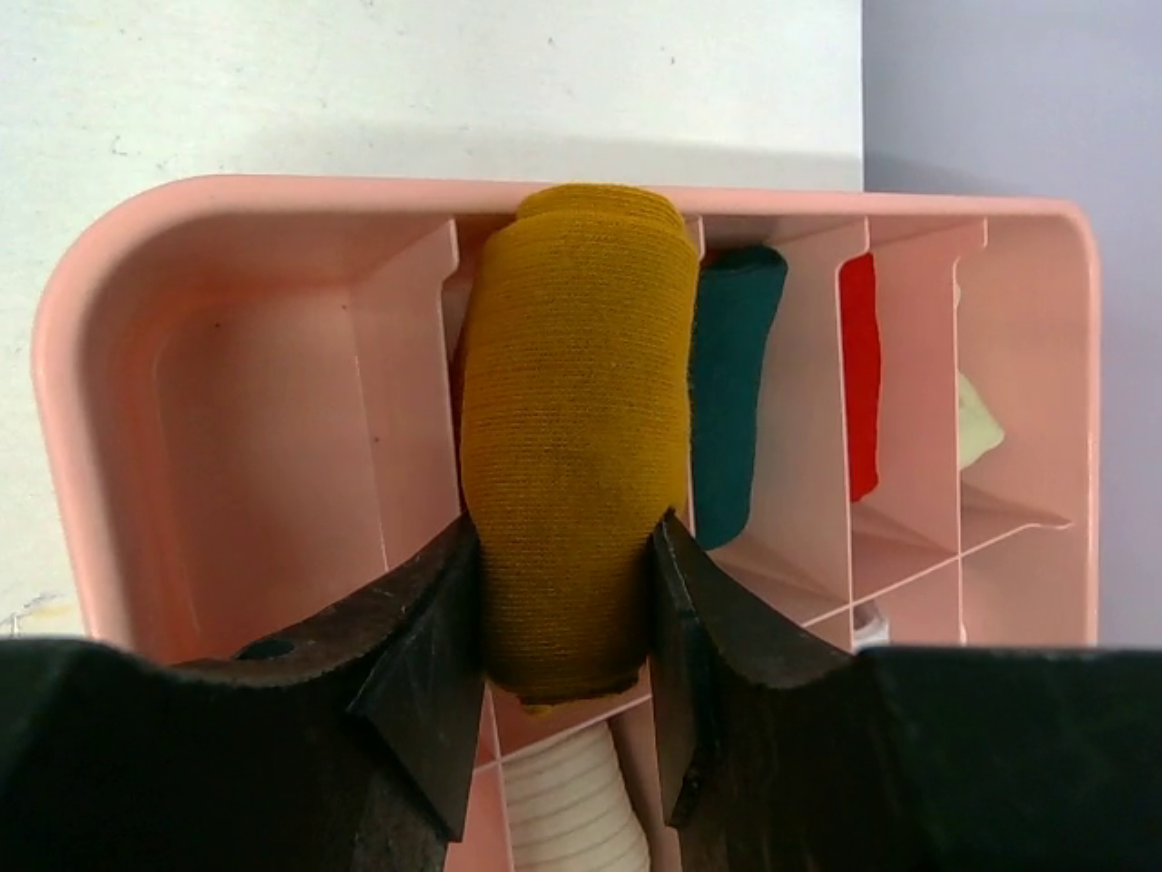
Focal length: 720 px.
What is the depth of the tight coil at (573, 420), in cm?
12.3
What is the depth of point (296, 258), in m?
0.15
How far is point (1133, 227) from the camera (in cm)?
26.8
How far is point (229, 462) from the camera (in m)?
0.18
